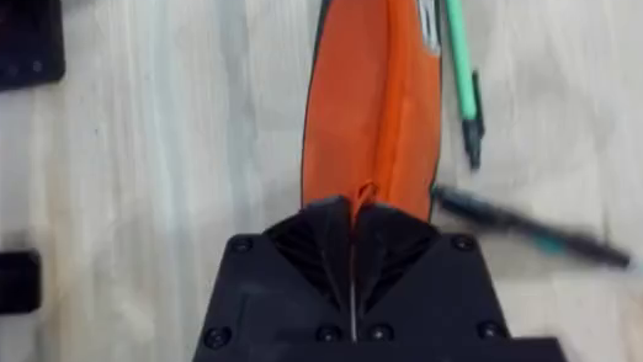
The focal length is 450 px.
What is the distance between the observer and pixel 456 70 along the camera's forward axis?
297 mm

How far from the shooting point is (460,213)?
29.2 centimetres

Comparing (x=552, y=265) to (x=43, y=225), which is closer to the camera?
(x=552, y=265)

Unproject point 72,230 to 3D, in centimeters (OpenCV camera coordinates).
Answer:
(-18.9, 3.8, 35.5)

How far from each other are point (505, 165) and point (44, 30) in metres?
0.355

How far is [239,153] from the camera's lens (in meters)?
0.332

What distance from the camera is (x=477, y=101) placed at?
294mm

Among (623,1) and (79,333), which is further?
(79,333)

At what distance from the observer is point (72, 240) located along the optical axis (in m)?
0.355

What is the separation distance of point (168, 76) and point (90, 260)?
0.150 meters

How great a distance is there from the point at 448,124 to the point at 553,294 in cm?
13.1

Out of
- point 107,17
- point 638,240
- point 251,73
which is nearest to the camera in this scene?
point 638,240

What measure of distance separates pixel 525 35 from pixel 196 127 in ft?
0.789

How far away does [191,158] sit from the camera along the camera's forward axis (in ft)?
1.112

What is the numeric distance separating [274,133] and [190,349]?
0.547ft

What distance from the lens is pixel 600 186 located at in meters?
0.281

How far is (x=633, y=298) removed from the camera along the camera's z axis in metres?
0.275

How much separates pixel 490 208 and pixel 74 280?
30.9 cm

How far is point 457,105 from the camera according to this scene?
30.1cm

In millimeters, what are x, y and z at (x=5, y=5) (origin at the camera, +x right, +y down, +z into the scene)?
(-242, -135, 360)

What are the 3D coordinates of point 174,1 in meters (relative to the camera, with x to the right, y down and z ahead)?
(-0.111, -0.136, 0.347)

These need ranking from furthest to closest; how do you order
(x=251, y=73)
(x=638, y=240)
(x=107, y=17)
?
(x=107, y=17), (x=251, y=73), (x=638, y=240)

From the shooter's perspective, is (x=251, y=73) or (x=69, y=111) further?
(x=69, y=111)
